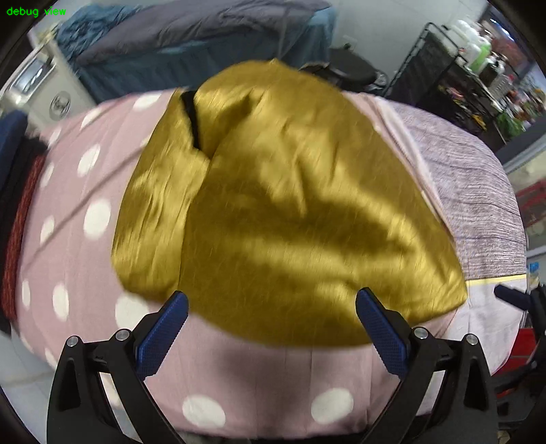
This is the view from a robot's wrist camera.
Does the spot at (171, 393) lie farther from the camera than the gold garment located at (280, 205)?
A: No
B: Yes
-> B
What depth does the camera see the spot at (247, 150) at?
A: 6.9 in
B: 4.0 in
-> A
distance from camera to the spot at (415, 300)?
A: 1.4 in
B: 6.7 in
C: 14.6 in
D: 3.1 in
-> B
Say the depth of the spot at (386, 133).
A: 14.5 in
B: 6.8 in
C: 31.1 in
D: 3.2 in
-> A
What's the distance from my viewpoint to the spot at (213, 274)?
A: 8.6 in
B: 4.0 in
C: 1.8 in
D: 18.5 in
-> A
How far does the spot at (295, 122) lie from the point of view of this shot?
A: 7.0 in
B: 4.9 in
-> A
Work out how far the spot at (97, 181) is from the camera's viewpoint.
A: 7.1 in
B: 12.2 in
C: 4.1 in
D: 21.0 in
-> B
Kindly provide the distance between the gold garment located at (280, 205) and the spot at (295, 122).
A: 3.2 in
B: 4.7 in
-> A
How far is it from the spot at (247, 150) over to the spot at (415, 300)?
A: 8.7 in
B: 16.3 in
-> A
